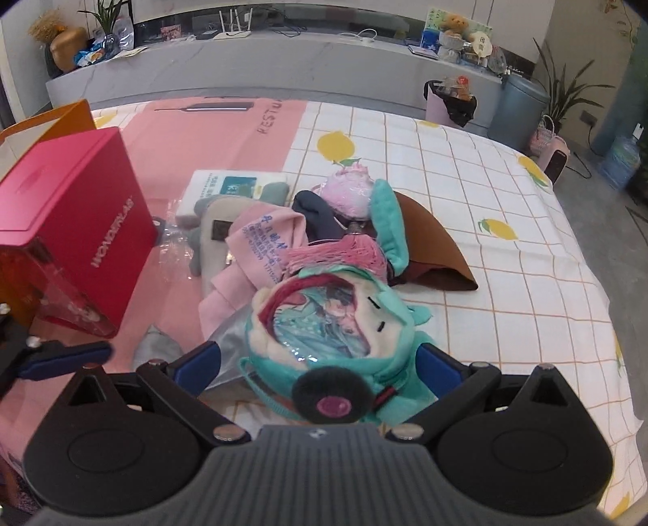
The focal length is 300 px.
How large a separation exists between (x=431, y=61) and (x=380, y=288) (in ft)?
4.91

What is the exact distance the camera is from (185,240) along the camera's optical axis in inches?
9.91

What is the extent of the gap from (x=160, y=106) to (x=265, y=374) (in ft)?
1.59

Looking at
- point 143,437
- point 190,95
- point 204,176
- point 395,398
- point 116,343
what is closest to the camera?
point 143,437

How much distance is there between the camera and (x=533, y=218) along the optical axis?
0.30 metres

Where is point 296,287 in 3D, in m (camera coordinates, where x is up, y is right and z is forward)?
(-0.008, -0.013, 0.175)

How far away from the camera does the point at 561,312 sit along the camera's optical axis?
8.97 inches

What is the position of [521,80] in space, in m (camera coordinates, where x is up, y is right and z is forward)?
(0.920, 0.966, 0.973)

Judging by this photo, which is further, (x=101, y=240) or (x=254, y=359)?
(x=101, y=240)

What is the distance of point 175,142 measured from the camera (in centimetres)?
34.1

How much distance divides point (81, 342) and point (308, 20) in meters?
1.79

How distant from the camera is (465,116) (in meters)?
1.03

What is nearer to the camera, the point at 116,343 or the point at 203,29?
the point at 116,343

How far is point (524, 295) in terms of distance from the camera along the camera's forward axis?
23.8cm

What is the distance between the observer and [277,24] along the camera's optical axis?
1.24 meters

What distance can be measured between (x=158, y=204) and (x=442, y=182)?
0.32 m

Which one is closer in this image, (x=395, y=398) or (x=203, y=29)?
(x=395, y=398)

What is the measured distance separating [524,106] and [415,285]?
1.42m

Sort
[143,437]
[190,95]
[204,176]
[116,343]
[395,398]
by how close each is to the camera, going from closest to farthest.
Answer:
[143,437], [395,398], [116,343], [204,176], [190,95]

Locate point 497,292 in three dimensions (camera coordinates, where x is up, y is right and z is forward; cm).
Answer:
(-1.6, 16.1, 23.9)

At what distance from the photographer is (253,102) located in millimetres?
397

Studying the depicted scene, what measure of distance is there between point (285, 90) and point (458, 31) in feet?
3.27

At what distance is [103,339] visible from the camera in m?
0.19
